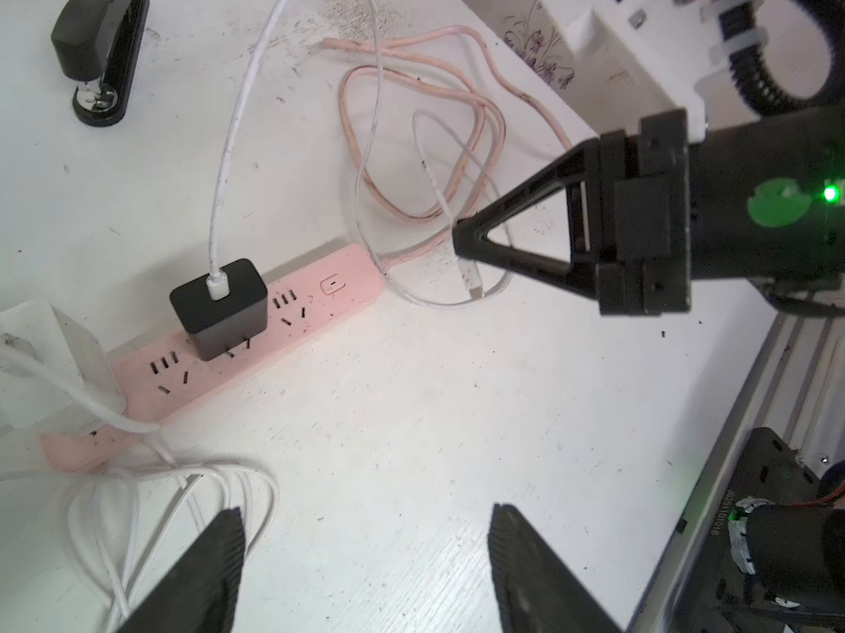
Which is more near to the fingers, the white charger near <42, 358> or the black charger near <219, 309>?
black charger
